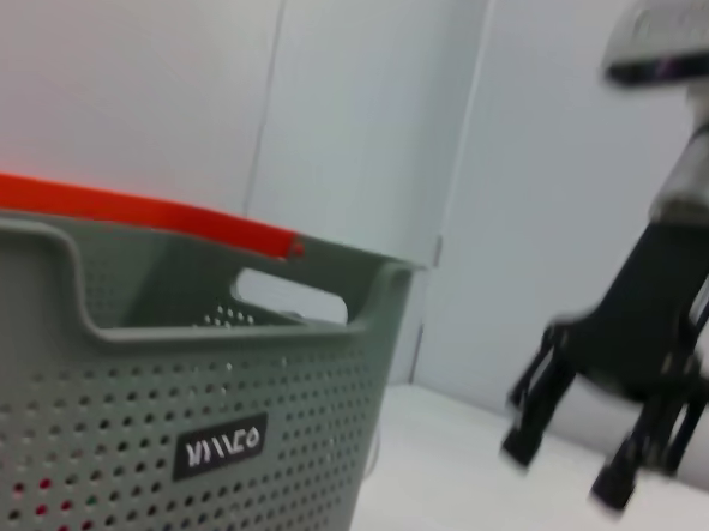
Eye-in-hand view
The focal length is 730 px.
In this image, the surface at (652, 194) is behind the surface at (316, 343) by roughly 19.1 in.
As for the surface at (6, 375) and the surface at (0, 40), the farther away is the surface at (0, 40).
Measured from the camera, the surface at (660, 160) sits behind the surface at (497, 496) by 8.0 in.
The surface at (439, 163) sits 37.2 in from the camera.
